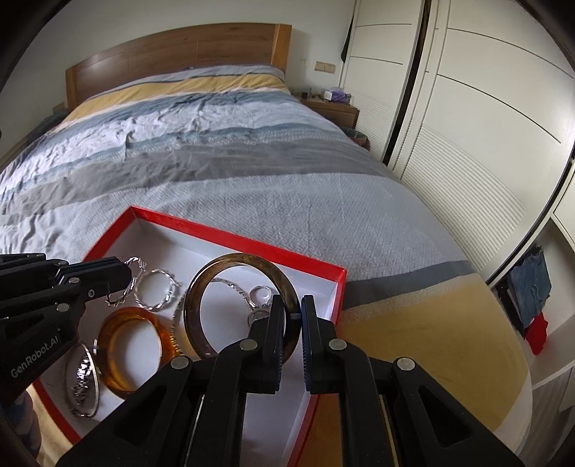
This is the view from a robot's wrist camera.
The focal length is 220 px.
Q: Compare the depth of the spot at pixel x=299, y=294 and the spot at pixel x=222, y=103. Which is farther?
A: The spot at pixel x=222, y=103
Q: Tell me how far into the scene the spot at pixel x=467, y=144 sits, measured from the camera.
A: Approximately 638 millimetres
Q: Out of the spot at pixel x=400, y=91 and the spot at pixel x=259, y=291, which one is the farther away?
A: The spot at pixel x=400, y=91
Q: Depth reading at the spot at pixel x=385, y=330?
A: Approximately 157 millimetres
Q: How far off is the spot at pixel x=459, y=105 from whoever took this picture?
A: Approximately 608 millimetres
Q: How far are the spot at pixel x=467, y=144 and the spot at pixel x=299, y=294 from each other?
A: Approximately 975 millimetres
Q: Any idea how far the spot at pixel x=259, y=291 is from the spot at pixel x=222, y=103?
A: Approximately 788 millimetres
